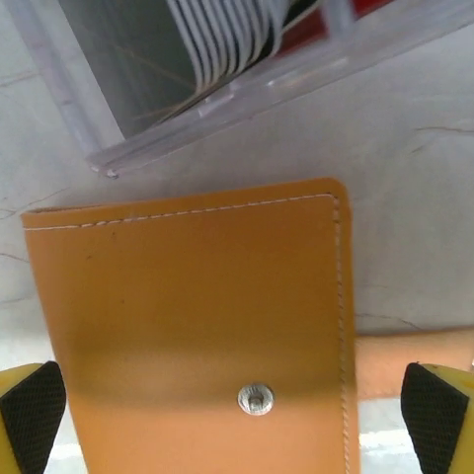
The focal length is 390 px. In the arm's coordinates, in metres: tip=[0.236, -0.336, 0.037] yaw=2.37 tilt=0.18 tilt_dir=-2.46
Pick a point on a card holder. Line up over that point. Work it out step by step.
Card holder: at (197, 316)
Going straight down, the gripper lands at: (232, 377)
Offset right in the image ≈ -0.009 m
Offset up in the image ≈ 0.016 m
Image right, in the arm's axes = (cos(yaw), sin(yaw)) = (cos(2.37), sin(2.37)) = (-0.717, 0.697)
Image up, in the arm's axes = (-sin(yaw), cos(yaw)) = (-0.697, -0.717)
Move = offset right × image right + offset up × image up = -0.009 × (-0.717, 0.697) + 0.016 × (-0.697, -0.717) = (-0.005, -0.018) m
New position = tip + move = (0.236, -0.336) + (-0.005, -0.018) = (0.231, -0.354) m
Distance to move = √((-0.005)² + (-0.018)²) = 0.019 m
Lined up before moving (within 0.02 m)? 0.019 < 0.02, so yes
